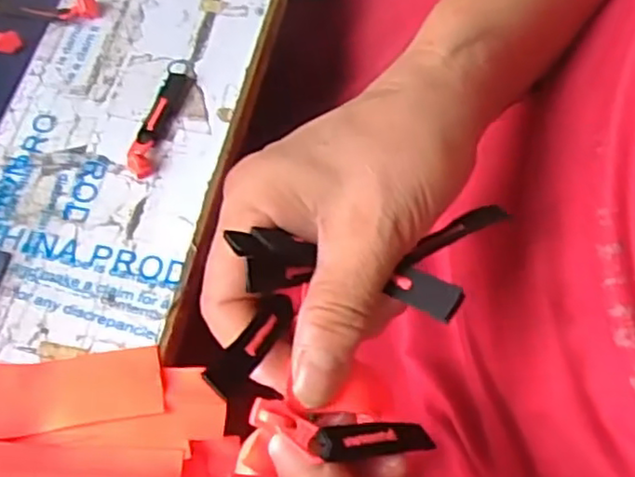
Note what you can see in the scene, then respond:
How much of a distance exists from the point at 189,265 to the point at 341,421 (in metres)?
0.142

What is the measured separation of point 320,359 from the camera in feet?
0.723

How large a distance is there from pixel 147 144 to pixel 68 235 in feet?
0.206

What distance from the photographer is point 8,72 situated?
0.388 metres

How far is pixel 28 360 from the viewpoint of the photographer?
320mm

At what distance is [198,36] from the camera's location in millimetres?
397

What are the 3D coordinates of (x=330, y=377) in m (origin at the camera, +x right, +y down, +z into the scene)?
(0.004, 0.045, 0.221)

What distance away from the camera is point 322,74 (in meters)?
0.456

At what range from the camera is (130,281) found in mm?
336

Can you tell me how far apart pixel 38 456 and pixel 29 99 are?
7.85 inches

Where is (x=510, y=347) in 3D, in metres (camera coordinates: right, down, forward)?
(0.083, 0.047, 0.293)

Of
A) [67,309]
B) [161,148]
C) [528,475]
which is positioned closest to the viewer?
[528,475]

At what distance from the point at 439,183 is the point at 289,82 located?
258mm

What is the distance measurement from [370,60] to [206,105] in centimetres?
12.7

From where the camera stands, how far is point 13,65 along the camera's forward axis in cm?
38.9

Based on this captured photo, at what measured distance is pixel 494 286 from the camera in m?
0.295

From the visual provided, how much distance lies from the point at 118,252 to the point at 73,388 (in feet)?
0.228

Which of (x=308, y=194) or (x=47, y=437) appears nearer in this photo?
(x=308, y=194)

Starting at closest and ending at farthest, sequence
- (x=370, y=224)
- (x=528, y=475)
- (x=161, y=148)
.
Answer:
(x=370, y=224)
(x=528, y=475)
(x=161, y=148)

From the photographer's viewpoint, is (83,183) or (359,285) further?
(83,183)

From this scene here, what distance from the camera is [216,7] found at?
406mm

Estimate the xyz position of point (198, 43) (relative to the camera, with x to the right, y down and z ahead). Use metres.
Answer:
(-0.069, -0.113, 0.396)

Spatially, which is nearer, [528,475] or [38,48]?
[528,475]
